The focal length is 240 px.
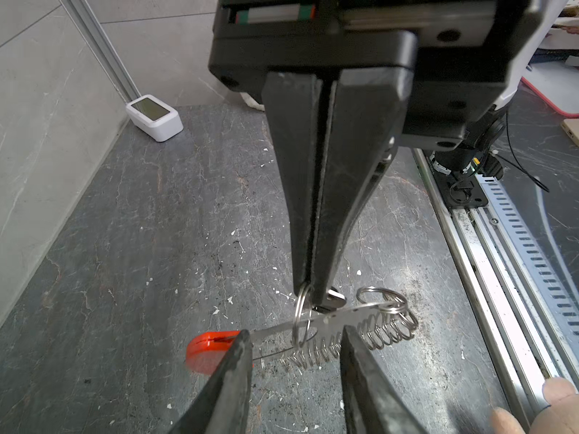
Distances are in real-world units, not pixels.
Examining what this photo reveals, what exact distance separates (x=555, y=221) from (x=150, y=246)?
697mm

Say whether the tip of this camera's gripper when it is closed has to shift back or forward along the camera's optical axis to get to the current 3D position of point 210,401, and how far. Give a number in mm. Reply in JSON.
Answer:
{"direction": "back", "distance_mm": 32}

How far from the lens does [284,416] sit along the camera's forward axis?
302mm

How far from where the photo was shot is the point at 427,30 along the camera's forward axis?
0.069 meters

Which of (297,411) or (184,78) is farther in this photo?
(184,78)

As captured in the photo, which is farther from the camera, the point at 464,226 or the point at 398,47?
the point at 464,226

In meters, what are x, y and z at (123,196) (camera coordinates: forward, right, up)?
(0.512, -0.342, 0.040)

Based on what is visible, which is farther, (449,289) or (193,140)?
(193,140)

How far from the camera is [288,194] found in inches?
3.38

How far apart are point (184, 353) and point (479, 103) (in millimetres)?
402

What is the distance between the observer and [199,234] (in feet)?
1.471

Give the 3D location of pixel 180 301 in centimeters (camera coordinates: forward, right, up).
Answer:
(38.7, -16.8, -12.0)

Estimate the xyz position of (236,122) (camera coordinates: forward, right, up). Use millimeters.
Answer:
(617, -134, 229)

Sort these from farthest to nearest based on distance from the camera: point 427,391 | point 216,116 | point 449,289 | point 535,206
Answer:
point 216,116 → point 535,206 → point 449,289 → point 427,391

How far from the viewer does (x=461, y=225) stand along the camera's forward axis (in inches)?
16.15

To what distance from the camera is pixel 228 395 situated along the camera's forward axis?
0.220 ft

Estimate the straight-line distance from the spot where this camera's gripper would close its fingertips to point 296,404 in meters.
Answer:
0.269

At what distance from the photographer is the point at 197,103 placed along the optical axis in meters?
0.733

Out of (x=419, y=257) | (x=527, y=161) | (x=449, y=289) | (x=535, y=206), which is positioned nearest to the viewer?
(x=449, y=289)

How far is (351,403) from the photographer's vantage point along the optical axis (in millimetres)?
80

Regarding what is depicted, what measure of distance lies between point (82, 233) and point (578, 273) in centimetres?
82.8

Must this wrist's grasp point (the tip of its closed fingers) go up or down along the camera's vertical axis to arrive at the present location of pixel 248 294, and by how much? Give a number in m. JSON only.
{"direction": "down", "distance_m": 0.065}

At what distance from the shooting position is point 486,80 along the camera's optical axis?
0.075 meters

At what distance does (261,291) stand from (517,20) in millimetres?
373

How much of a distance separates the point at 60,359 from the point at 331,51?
19.62 inches

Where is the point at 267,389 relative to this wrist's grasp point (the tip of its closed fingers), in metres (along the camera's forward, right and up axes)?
(0.221, -0.030, -0.156)

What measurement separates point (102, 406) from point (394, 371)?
37.2cm
